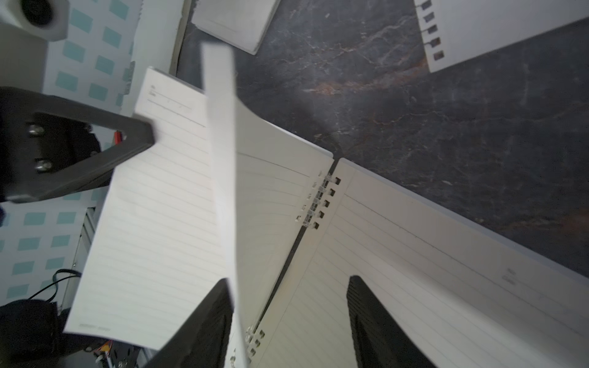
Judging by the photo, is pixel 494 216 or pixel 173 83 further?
pixel 173 83

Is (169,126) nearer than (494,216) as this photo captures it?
No

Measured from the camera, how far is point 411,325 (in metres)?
0.13

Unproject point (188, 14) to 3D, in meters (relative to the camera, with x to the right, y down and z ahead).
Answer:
(-0.172, -0.261, 0.350)

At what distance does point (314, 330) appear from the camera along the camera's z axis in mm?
164

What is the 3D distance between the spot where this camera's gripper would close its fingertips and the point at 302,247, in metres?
0.08

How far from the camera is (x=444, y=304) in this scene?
122 mm

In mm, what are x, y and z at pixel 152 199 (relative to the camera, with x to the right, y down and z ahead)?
(-111, 15, 167)

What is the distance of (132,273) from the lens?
17.7 cm

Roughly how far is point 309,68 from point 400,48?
7.6 cm

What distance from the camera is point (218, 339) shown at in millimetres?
80

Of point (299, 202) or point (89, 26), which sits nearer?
point (299, 202)

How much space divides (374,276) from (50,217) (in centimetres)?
71.8

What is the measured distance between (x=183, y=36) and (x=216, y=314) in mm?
417

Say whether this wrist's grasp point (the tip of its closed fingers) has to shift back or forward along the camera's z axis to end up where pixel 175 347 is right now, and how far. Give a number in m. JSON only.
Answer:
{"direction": "back", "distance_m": 0.035}

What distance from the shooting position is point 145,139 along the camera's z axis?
0.15 metres

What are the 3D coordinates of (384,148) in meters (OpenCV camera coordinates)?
(0.069, -0.021, 0.151)

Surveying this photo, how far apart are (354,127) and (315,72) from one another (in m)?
0.07

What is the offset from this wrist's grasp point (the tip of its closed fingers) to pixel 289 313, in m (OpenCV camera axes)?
(-0.001, 0.058, 0.082)

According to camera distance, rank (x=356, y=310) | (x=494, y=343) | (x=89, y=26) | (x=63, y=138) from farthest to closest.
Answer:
(x=89, y=26)
(x=63, y=138)
(x=494, y=343)
(x=356, y=310)

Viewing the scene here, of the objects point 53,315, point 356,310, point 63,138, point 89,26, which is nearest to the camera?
point 356,310

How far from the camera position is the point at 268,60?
227 mm

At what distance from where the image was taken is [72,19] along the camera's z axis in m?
0.42

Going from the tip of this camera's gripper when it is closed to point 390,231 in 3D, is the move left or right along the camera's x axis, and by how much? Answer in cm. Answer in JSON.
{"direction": "right", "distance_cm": 6.9}

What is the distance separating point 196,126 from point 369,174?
0.14 meters

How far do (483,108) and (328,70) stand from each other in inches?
4.50

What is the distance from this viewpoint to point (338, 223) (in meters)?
0.16
